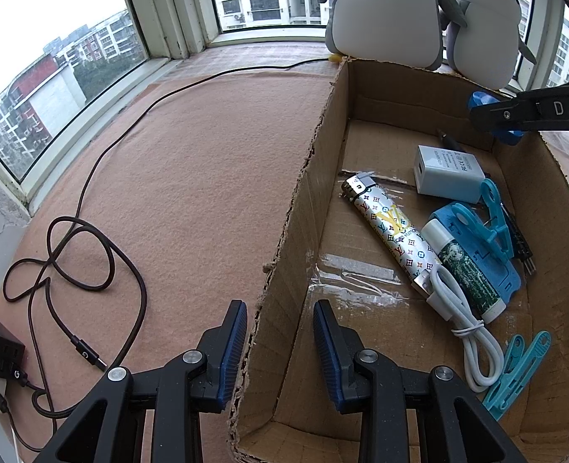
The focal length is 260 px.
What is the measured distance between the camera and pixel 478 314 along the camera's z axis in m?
0.11

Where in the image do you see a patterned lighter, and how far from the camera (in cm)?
(391,230), 14.1 cm

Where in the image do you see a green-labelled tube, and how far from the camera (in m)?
[464, 269], 0.116 m

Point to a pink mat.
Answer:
[194, 171]

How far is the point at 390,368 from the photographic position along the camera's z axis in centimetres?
7.0

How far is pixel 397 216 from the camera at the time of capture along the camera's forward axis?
5.71 inches

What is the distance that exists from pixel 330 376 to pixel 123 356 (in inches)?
4.72

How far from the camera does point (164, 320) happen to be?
0.450 ft

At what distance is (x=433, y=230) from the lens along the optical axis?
0.14 metres

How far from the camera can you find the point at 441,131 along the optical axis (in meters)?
0.19

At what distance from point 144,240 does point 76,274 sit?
0.07 m

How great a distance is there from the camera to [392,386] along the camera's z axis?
6.2 centimetres

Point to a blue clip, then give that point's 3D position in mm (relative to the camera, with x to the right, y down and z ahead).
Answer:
(492, 221), at (130, -7, 123)

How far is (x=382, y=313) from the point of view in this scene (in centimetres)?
12.5

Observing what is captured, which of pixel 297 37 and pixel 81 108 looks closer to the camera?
pixel 81 108

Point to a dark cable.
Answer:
(69, 255)

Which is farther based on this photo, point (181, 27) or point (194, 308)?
point (181, 27)

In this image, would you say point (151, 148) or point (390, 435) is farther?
point (151, 148)

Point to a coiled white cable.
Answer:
(469, 330)

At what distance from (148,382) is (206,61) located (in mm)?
486

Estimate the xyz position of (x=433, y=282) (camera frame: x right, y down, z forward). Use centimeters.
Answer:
(7.2, 2.4, 10.7)

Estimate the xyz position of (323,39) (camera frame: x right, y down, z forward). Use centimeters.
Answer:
(7.2, -35.0, 37.2)

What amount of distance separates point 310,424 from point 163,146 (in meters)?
0.26
